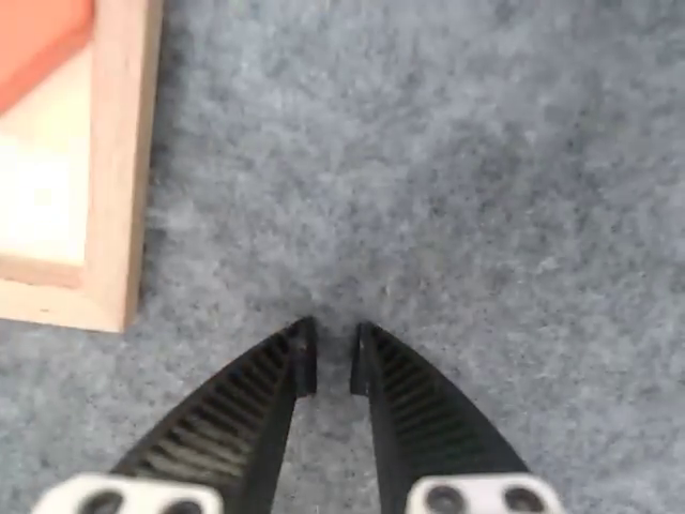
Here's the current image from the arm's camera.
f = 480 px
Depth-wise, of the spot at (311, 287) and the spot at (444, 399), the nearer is the spot at (444, 399).
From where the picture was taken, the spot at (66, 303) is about 0.105 metres away.
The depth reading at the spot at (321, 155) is 0.107 metres.
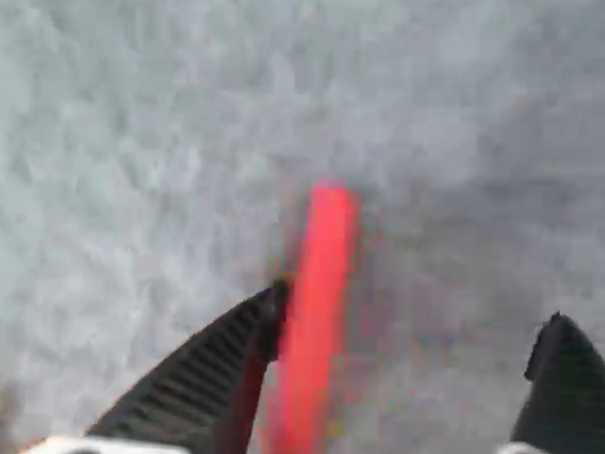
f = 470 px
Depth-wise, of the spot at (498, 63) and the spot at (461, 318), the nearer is the spot at (498, 63).
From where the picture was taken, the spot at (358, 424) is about 0.129 metres away.
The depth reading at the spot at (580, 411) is 0.083 metres.
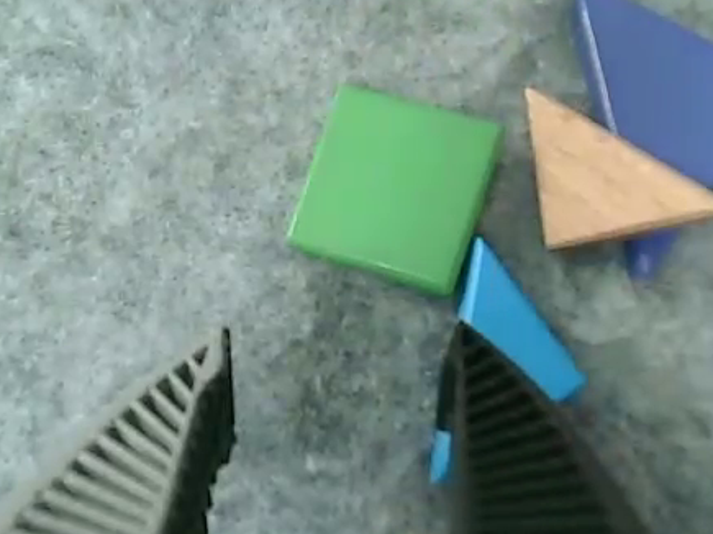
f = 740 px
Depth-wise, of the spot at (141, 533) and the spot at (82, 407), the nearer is the spot at (141, 533).
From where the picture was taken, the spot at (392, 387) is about 0.139 metres away.
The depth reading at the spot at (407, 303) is 0.142 metres.
